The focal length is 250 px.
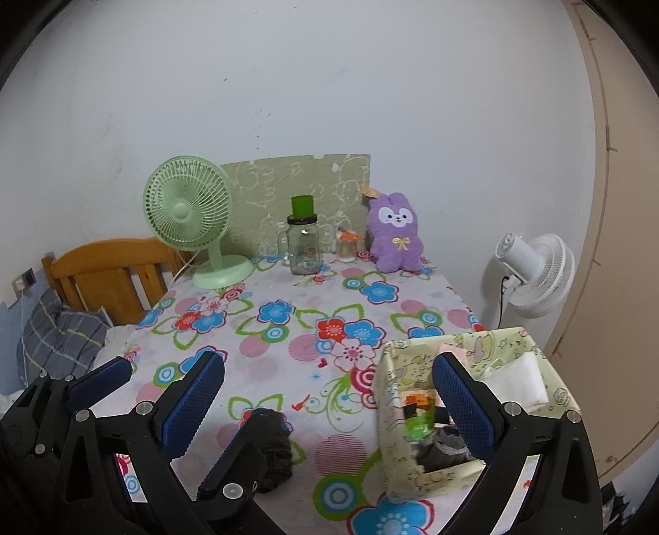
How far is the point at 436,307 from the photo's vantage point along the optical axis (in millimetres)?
479

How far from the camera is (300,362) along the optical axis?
0.372 meters

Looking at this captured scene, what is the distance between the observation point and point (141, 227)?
2.201 feet

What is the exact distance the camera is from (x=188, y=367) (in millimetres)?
354

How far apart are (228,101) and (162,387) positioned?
2.270 feet

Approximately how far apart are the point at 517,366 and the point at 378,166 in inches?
23.41

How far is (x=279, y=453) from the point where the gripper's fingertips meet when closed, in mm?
173

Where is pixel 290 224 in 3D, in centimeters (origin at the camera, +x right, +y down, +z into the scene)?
(-8.6, -13.4, 57.5)

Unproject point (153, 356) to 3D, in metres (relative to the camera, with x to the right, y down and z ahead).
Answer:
(-0.317, 0.135, 0.368)

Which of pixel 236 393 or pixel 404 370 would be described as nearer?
pixel 404 370

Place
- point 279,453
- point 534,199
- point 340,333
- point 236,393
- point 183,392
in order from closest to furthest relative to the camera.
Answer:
point 183,392
point 279,453
point 236,393
point 340,333
point 534,199

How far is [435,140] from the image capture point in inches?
23.51

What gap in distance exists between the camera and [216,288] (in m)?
0.584

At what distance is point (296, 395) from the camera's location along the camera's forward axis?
31.6 cm

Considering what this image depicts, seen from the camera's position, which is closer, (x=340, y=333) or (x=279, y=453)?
(x=279, y=453)

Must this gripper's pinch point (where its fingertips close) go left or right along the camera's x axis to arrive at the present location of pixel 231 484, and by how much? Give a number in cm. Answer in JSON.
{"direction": "left", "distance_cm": 3.5}

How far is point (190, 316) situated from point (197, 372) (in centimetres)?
46.0

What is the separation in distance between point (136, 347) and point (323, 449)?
39.9 cm

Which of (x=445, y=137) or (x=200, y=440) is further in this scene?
(x=445, y=137)

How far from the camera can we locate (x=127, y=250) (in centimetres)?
67.0

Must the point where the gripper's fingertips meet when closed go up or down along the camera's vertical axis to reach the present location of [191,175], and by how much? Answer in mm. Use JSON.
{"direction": "up", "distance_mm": 249}

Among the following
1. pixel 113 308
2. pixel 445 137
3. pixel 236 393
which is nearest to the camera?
pixel 236 393

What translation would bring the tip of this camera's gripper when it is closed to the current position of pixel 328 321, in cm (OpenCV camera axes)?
(0.0, 3.5, 32.9)

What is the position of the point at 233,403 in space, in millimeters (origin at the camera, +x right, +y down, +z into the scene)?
(-128, 165, 300)

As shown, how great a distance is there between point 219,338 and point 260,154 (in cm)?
48.6

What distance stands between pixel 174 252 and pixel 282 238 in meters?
0.342

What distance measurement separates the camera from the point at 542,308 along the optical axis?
1.784ft
